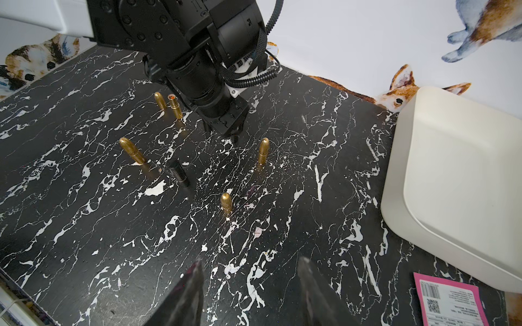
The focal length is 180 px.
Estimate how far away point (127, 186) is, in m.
0.36
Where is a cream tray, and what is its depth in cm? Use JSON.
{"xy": [451, 169], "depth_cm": 42.4}
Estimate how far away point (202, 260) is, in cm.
31.3
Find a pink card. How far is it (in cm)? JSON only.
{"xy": [449, 302], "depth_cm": 30.4}
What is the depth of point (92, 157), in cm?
38.8
